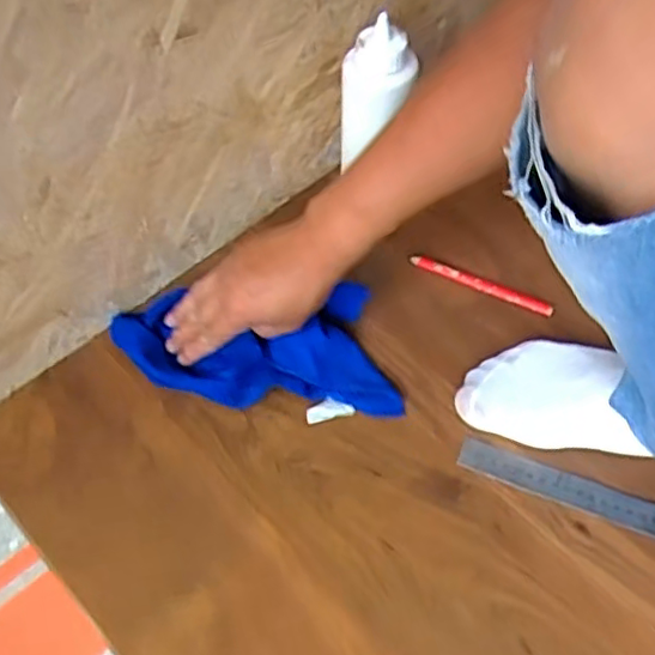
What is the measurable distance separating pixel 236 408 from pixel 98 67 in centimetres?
28.1

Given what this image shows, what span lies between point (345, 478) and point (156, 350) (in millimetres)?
206

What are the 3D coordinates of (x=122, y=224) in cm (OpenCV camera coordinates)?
(-17.2, -8.4, 60.0)

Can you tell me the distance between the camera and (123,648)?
48.7 centimetres

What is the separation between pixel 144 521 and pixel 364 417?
20.4cm

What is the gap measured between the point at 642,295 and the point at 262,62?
0.407 m

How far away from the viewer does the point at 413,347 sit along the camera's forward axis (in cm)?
64.7

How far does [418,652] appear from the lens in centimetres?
50.3

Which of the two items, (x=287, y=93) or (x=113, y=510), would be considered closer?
(x=113, y=510)

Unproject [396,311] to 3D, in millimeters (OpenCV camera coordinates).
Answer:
(64, -12, 673)

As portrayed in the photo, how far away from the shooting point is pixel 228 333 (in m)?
0.592

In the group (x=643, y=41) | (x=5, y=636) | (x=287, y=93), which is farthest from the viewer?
(x=287, y=93)

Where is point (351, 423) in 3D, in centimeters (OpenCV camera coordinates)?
(2.0, 8.4, 60.8)

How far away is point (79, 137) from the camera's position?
1.705 feet

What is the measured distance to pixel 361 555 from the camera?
1.777 ft

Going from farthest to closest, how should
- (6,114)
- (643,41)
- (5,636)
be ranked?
(5,636), (6,114), (643,41)

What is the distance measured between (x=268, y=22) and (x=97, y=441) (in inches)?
14.35

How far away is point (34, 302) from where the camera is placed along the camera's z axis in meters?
0.584

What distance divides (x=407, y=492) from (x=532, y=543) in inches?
4.08

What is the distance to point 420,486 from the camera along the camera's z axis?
1.887ft

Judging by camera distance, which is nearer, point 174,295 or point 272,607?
point 272,607

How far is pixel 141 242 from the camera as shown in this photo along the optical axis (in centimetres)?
63.3

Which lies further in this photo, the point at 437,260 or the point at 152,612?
the point at 437,260
